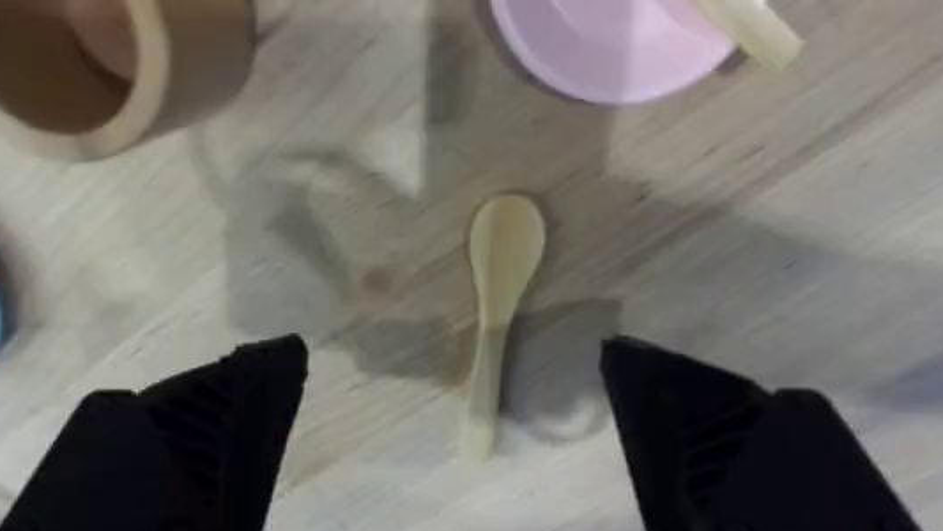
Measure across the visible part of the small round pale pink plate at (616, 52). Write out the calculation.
True span: about 6.0 cm
Edges: (515, 52), (729, 52)
Apparent span = 729 - 515 = 214 px
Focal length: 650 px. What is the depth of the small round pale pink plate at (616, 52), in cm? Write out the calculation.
Depth = focal length * true span / apparent span = 650 * 6.0 / 214 = 18.2 cm
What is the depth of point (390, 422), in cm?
25.9
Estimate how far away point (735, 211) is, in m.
0.214
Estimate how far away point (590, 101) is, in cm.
19.2
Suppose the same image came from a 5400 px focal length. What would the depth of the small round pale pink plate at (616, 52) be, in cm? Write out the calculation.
Depth = focal length * true span / apparent span = 5400 * 6.0 / 214 = 151.4 cm
